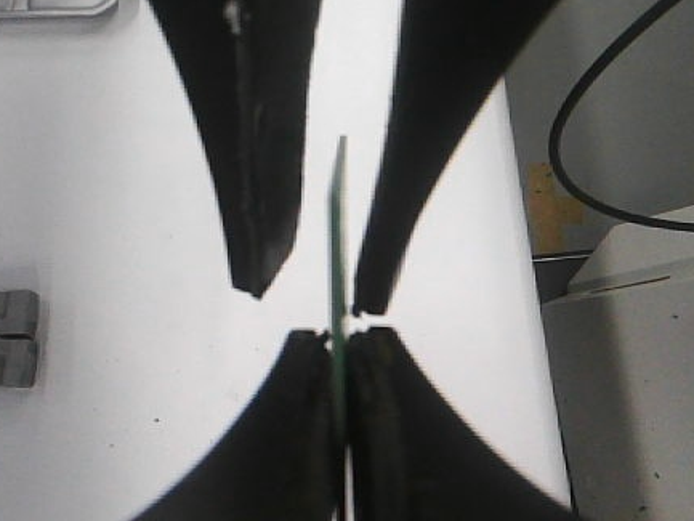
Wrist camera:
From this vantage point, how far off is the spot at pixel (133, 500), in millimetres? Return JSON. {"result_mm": 319}
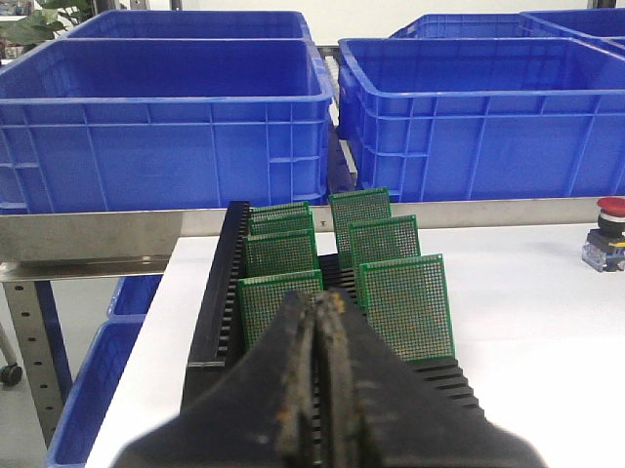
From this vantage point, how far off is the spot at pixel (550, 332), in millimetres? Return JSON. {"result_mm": 429}
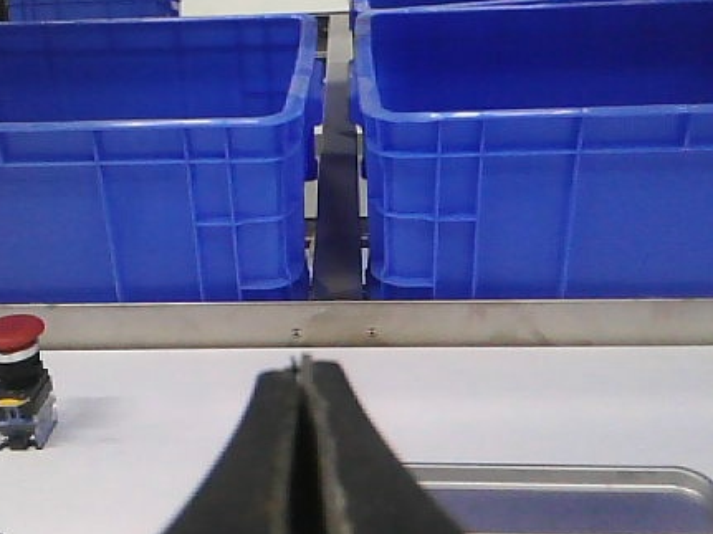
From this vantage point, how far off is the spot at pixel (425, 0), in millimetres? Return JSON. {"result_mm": 1091}
